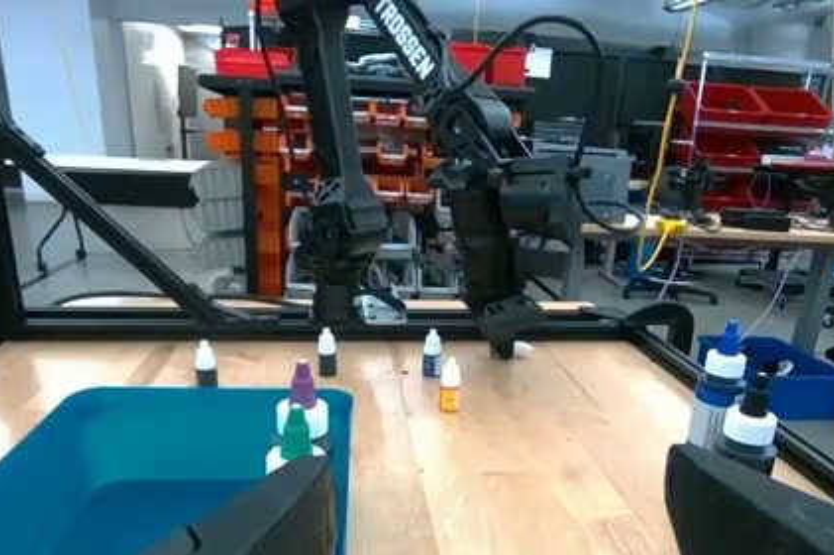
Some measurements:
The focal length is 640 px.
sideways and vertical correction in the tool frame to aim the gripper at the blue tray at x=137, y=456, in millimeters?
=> Left by 221 millimeters, down by 161 millimeters.
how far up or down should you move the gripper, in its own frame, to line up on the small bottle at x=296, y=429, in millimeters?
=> Down by 77 millimeters.
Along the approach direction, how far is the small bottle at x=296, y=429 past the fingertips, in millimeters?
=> 167 millimeters.
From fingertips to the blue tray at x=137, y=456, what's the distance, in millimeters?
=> About 400 millimeters.
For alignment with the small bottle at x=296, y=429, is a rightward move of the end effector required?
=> No.
